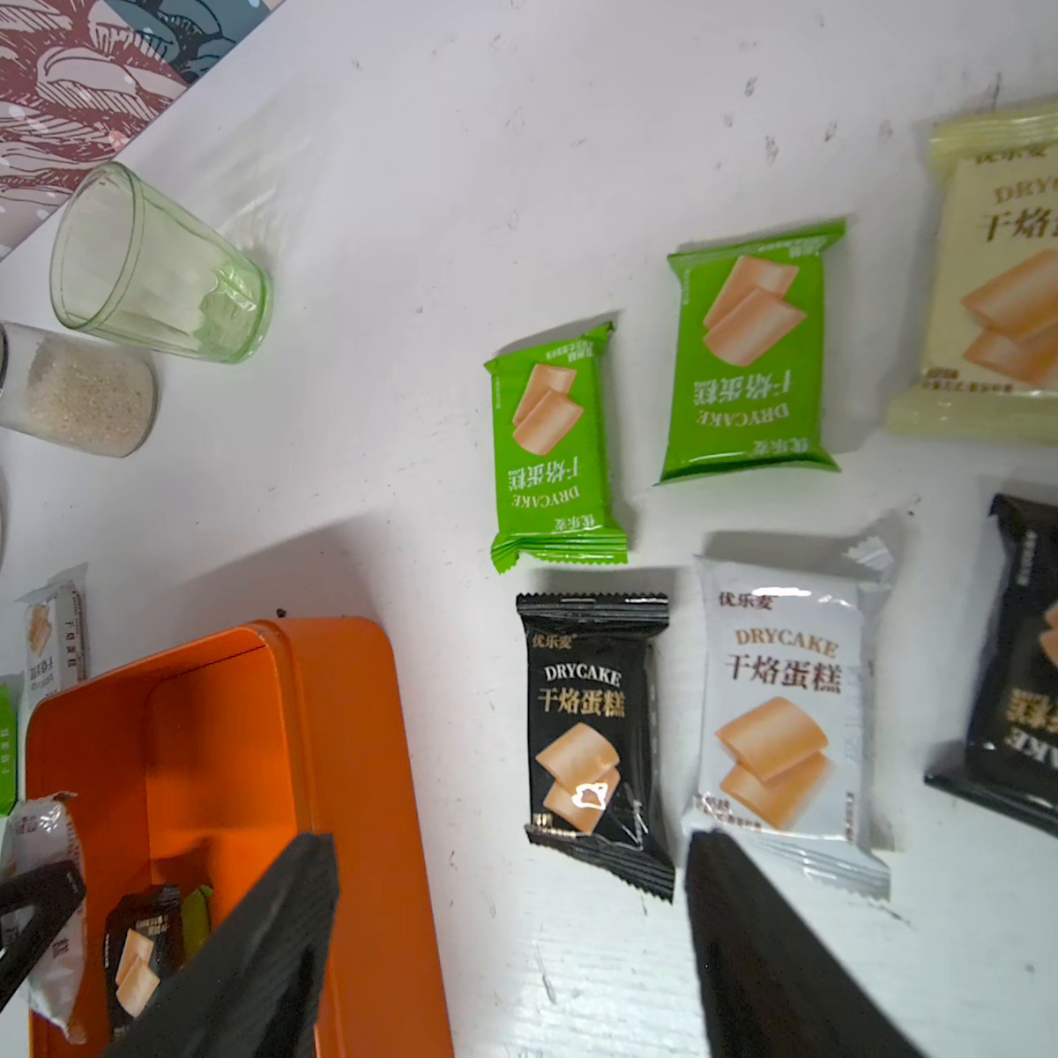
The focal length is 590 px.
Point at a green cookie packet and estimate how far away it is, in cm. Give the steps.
Pixel: (752, 288)
Opposite edges: (749, 467), (755, 239)
Apparent span = sqrt((755 - 749)^2 + (467 - 239)^2) = 228 px
Actual span ≈ 6.8 cm
Distance from the camera = focal length * actual span / apparent span = 590 * 6.8 / 228 = 17.6 cm
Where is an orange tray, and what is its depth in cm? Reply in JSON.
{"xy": [234, 743], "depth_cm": 29.8}
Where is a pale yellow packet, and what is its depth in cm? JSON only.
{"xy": [1052, 174], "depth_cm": 15.4}
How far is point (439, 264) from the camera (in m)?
0.270
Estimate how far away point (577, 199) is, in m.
0.239
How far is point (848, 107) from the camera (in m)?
0.194
